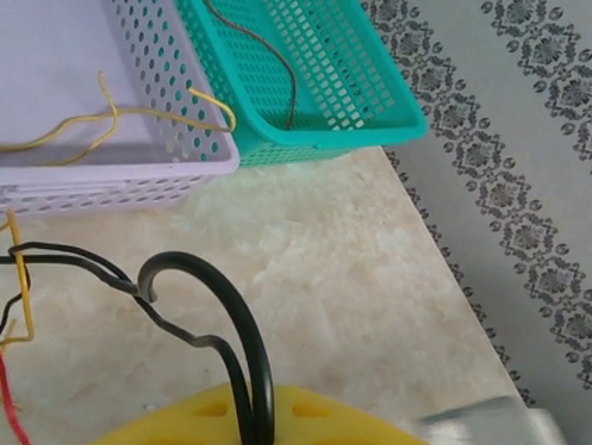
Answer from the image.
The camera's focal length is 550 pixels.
> If I'm looking through this camera, how far away is point [526, 4]?
About 65.6 cm
> Tell me if point [451, 100] is beyond 30 cm from the camera.
Yes
> Under 20 cm from the camera, point [24, 116]?
No
> Please estimate how far point [451, 100] lies from point [391, 186].
About 15.0 cm
> Please give distance of point [24, 116] from point [210, 168].
About 14.8 cm
